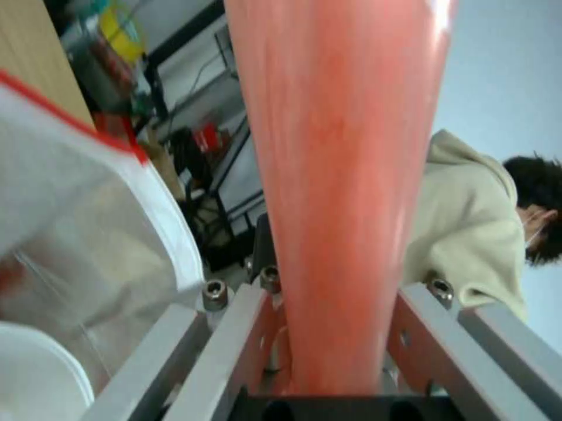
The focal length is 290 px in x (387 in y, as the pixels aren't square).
| sensor-to-spot at pixel column 54, row 90 distance | 53 centimetres |
| distance the spot at pixel column 54, row 90 to the spot at pixel column 158, row 207 | 44 centimetres |
| depth to the spot at pixel column 477, row 78 | 231 centimetres |
| less depth (the spot at pixel column 158, row 207 vs the spot at pixel column 32, row 120) | the spot at pixel column 32, row 120 |
| real distance the spot at pixel column 218, row 48 to the spot at pixel column 535, row 97 | 250 centimetres |
| the spot at pixel column 493, row 59 camera depth | 228 centimetres |
| depth of the spot at pixel column 535, row 97 | 227 centimetres |
| the spot at pixel column 32, row 120 ↔ the spot at pixel column 493, row 59 distance | 294 centimetres |
